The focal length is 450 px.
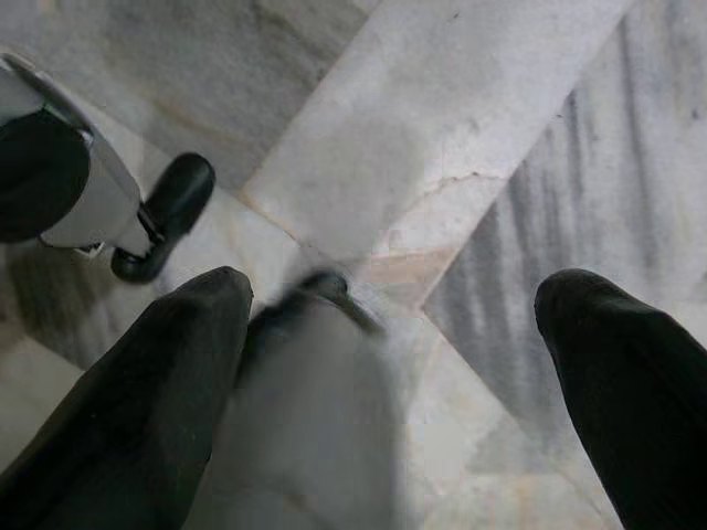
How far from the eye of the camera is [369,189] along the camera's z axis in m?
0.619

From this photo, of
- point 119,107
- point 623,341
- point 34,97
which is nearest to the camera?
point 623,341

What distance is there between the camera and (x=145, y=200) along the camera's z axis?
0.607 meters

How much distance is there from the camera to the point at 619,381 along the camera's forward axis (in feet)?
0.234

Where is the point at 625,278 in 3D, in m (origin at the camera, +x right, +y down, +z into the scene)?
(0.395, 0.028, 0.642)

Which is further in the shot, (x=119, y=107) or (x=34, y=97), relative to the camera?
(x=119, y=107)

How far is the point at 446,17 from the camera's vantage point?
612 mm

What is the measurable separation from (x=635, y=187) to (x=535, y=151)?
0.157 meters

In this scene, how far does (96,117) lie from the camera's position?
1.957 feet

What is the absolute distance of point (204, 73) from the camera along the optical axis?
23.65 inches

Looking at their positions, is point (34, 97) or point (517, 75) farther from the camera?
point (517, 75)

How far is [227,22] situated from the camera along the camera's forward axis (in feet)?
1.967

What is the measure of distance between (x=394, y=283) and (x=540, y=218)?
22.7 centimetres

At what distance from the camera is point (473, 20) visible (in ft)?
2.014

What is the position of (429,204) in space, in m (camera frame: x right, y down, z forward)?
(0.107, -0.076, 0.624)

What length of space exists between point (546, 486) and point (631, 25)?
26.55 inches

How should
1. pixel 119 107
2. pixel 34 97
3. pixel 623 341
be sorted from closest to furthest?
1. pixel 623 341
2. pixel 34 97
3. pixel 119 107

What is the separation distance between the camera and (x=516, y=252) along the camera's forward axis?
2.078 feet

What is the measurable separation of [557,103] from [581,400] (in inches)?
25.35

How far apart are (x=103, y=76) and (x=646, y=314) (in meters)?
0.694

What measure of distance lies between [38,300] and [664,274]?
0.896 m

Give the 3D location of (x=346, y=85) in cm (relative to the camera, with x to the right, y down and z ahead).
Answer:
(-0.9, -23.7, 60.9)

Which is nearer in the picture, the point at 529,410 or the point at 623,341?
the point at 623,341
